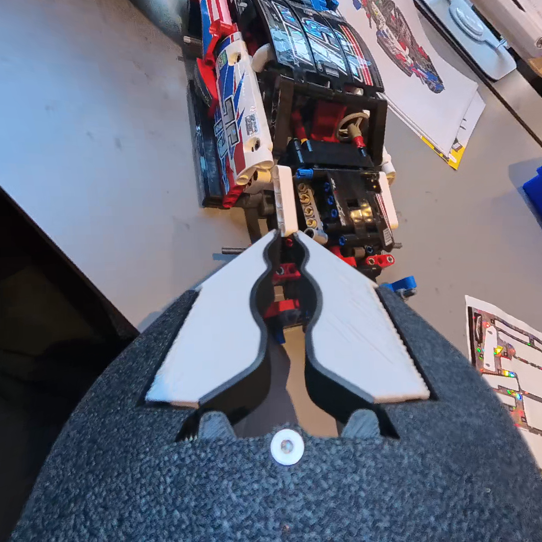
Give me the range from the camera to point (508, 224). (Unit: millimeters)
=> ~301mm.
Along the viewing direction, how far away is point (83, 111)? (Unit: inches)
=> ~6.9in.
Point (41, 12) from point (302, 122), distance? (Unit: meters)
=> ~0.180m.
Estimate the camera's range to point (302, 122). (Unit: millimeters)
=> ~166mm.
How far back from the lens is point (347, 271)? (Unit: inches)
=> ~4.1in.
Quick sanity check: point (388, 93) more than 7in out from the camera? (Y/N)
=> Y.
